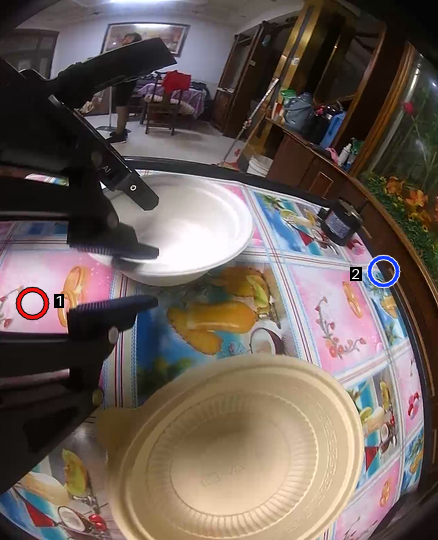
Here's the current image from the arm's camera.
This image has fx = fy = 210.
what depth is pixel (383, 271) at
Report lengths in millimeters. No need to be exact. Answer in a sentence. From the lens, pixel (383, 271) is about 274 mm away.
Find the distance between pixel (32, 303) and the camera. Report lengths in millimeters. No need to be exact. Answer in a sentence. Along the camera's viewing axis, pixel (32, 303) is 119 mm out.
